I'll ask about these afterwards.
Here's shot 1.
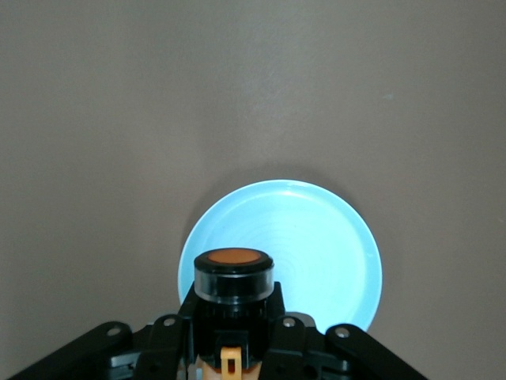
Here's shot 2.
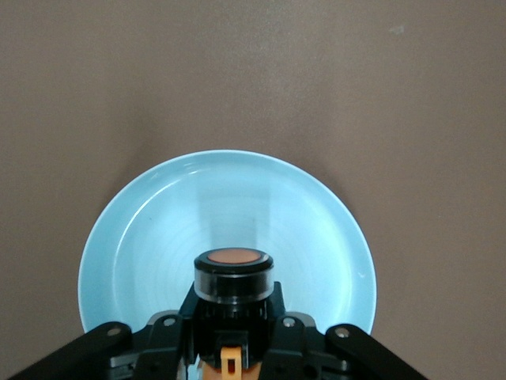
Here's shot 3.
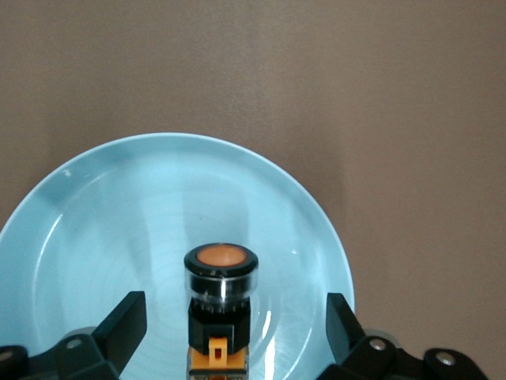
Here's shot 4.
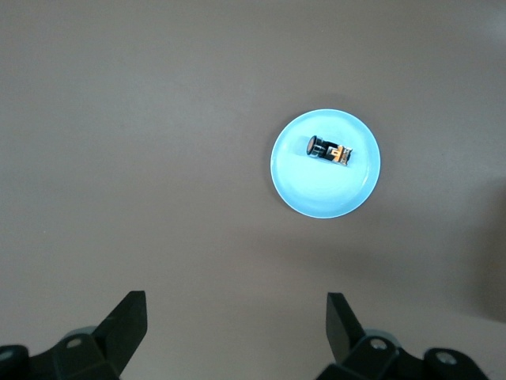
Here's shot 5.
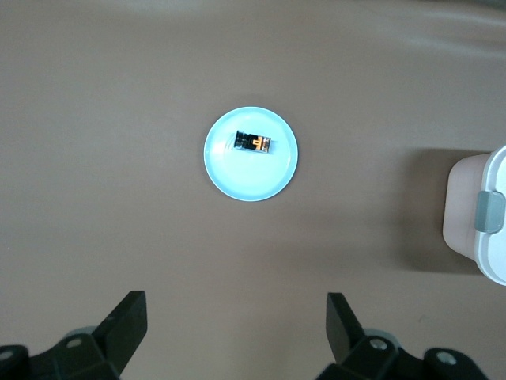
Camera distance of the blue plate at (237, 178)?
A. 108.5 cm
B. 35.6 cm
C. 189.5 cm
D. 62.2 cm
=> D.
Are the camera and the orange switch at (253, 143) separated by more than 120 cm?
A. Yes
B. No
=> B.
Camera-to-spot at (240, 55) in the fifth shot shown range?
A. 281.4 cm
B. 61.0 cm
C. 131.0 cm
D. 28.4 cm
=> B.
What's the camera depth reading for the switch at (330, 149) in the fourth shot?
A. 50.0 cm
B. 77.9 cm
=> A.
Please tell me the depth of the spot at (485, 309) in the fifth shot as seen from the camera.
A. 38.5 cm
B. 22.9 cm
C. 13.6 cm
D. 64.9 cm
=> D.
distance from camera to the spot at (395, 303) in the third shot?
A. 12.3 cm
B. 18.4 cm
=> B.
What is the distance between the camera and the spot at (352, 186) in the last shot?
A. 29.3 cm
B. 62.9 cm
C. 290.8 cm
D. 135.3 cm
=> B.
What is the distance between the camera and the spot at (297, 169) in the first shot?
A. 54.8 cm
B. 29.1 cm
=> B.
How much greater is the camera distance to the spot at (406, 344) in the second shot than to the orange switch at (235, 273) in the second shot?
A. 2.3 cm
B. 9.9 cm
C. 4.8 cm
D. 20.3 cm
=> B.
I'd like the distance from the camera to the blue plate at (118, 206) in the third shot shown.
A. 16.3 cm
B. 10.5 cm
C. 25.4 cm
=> A.
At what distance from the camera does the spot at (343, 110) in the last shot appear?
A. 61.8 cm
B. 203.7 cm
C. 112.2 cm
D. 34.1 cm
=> A.
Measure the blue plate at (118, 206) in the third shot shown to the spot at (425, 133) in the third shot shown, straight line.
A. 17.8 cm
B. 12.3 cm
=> A.
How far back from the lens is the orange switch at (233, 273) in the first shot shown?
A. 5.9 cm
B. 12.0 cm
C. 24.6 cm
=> B.
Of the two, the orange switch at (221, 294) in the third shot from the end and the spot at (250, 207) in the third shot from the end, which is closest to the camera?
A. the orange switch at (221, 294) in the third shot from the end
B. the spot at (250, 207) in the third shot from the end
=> A.
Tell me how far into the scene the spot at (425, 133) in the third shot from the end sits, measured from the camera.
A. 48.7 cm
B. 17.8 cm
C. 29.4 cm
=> B.
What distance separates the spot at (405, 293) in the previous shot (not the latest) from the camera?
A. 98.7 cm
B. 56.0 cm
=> B.
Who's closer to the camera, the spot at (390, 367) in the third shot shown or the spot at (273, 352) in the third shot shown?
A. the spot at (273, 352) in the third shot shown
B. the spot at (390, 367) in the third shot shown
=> B.
